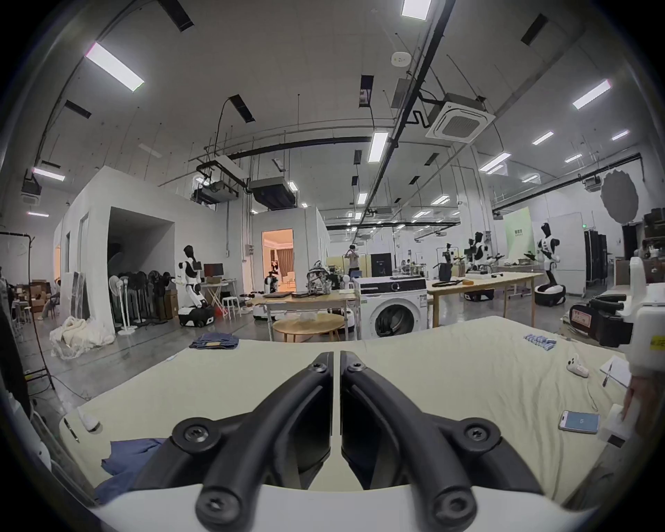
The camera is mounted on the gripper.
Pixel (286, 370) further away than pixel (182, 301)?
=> no
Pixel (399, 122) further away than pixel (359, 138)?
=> no
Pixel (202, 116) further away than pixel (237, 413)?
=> yes
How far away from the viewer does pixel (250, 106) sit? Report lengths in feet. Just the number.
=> 12.5
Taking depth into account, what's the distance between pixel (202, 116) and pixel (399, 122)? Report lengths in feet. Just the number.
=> 16.8
